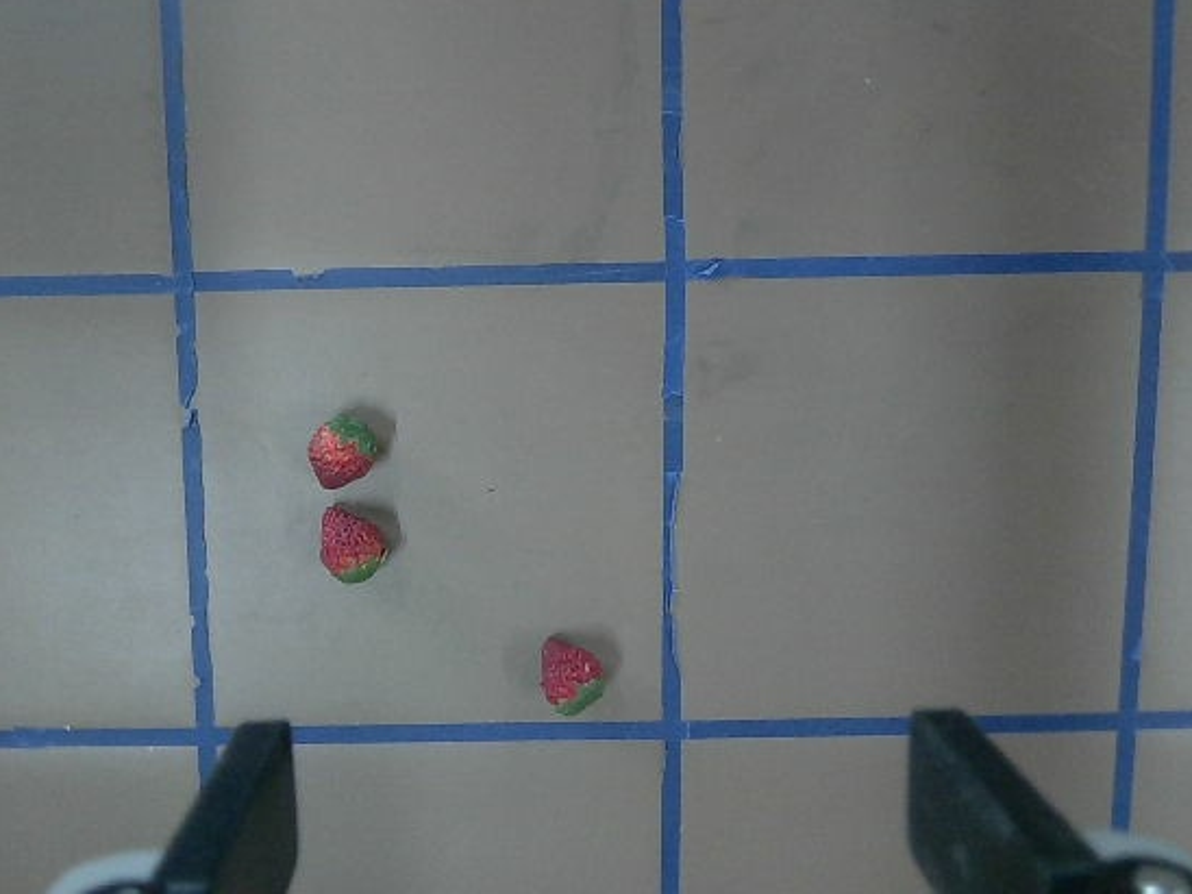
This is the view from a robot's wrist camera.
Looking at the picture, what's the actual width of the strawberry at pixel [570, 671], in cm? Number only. 3.0
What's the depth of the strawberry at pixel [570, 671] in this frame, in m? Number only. 0.497
